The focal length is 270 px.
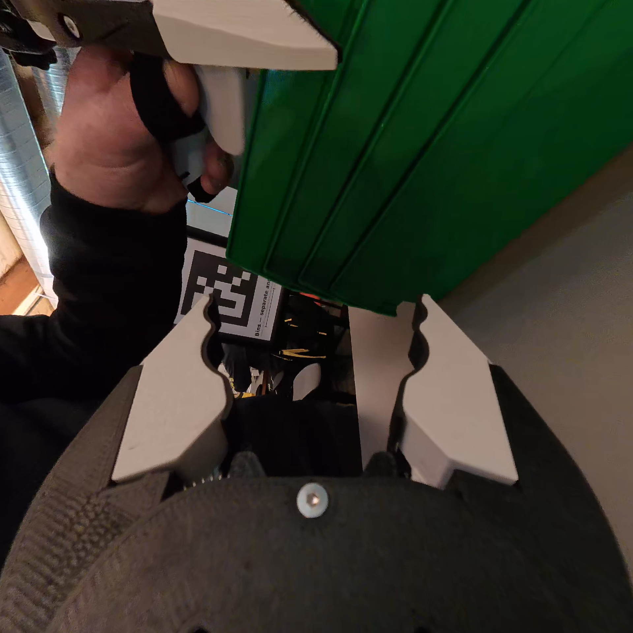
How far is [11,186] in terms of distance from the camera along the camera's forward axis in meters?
2.18

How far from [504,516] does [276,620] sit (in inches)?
1.73

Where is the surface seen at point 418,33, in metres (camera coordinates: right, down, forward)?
(0.039, -0.108, 0.101)

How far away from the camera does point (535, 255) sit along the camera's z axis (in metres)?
0.17

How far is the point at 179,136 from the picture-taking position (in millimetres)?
139

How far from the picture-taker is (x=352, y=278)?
0.21 m

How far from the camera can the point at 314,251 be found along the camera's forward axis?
182 millimetres

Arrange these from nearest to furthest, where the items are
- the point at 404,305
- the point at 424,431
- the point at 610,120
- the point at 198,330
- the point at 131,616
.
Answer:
1. the point at 131,616
2. the point at 424,431
3. the point at 198,330
4. the point at 610,120
5. the point at 404,305

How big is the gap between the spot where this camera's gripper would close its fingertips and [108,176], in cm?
14.2

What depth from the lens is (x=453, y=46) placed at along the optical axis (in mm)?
104

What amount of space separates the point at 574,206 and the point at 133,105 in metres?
0.24

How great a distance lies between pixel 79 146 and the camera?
14.6cm

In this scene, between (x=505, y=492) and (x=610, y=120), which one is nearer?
(x=505, y=492)

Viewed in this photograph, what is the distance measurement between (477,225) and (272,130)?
135 mm

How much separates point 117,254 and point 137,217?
0.111 ft

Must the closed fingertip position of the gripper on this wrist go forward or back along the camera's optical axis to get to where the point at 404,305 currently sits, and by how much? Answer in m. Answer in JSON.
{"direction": "forward", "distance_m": 0.136}

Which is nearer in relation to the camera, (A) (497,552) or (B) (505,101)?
(A) (497,552)

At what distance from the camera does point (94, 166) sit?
15.4 centimetres

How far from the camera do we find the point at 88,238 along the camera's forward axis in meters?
0.19

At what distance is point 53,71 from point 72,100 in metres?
3.47

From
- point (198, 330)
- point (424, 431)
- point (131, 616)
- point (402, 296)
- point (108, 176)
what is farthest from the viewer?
point (402, 296)

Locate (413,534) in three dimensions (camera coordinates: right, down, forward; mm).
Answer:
(17, 37, 45)

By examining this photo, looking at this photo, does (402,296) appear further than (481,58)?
Yes

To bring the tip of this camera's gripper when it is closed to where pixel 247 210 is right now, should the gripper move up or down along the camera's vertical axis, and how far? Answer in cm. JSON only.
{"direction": "up", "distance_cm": 4.9}

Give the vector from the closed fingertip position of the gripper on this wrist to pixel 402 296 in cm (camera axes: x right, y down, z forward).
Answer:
(7.3, -0.2, 7.4)

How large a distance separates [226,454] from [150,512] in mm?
26

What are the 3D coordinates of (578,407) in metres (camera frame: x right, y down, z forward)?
(0.132, 0.046, 0.133)
